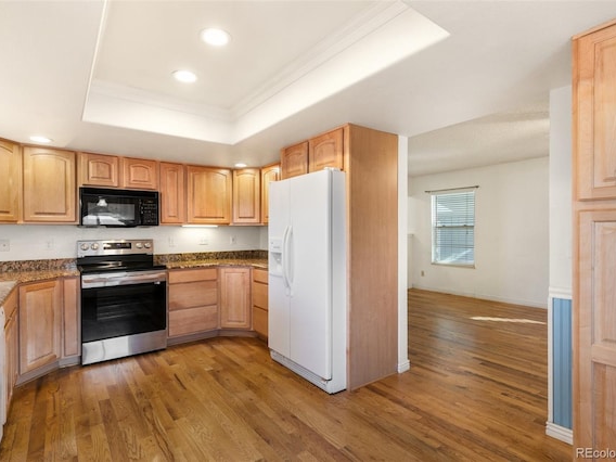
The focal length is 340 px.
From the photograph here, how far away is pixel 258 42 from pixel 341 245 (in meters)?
1.55

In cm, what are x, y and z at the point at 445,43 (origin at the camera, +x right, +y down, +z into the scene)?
(64, -88, 160)

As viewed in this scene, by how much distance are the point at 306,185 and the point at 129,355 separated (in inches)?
99.2

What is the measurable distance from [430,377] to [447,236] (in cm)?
440

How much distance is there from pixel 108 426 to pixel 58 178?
2454 mm

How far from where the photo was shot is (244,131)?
3.12 m

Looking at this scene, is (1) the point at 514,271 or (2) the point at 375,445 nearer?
(2) the point at 375,445

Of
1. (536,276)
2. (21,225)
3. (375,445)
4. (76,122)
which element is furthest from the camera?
(536,276)

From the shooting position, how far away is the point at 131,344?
11.3 ft

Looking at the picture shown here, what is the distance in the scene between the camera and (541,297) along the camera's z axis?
18.1ft

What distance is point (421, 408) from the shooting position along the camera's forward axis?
249 centimetres

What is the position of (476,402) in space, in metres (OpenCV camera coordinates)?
(1.26, 1.29, 2.57)

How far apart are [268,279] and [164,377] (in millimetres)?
1317

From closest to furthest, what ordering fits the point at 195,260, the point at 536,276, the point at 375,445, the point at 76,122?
the point at 375,445 < the point at 76,122 < the point at 195,260 < the point at 536,276

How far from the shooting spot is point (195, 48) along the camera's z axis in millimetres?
2124

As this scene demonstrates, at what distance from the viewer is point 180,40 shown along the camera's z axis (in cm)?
204

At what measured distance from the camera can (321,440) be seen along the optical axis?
82.4 inches

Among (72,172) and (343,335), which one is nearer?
(343,335)

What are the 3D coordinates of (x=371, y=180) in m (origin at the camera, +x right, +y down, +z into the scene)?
(0.54, -0.43, 2.90)

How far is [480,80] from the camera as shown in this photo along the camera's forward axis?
2.00 metres

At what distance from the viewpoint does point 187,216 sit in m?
4.12

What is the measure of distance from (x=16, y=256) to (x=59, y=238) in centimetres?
39

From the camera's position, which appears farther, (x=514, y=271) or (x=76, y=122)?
(x=514, y=271)
